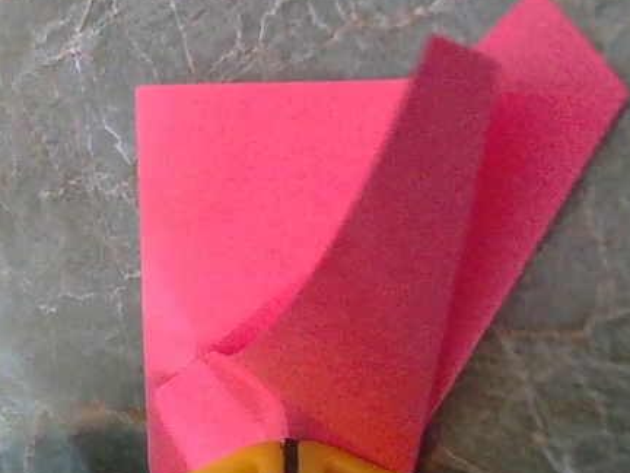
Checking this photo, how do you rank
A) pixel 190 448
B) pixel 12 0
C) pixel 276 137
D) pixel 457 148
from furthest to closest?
pixel 12 0, pixel 190 448, pixel 276 137, pixel 457 148

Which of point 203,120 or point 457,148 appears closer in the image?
point 457,148

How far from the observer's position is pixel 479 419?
7.3 centimetres

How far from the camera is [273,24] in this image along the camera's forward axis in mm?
87

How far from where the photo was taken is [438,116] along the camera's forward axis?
67mm

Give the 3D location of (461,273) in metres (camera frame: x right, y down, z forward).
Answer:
(0.018, 0.005, 0.070)

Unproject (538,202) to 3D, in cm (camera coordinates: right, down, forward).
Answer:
(2.5, -0.4, 6.4)

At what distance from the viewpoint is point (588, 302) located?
6.3cm

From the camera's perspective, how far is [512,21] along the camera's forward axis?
0.064m

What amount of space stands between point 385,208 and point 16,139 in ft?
0.395

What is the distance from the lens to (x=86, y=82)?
0.407ft

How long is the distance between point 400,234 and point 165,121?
5.5cm

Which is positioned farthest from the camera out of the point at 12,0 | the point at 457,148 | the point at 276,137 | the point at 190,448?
the point at 12,0

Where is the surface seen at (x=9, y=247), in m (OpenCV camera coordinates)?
(-0.089, 0.003, 0.163)

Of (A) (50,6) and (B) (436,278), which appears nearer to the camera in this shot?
(B) (436,278)

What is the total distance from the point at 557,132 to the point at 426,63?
0.017 metres

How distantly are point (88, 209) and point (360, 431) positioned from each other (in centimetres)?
8.4

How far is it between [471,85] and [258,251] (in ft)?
0.140

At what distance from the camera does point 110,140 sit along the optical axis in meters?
0.121

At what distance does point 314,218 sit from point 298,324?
0.016 metres

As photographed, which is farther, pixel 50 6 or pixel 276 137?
pixel 50 6

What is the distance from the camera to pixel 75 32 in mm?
125

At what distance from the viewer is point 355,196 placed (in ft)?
0.255
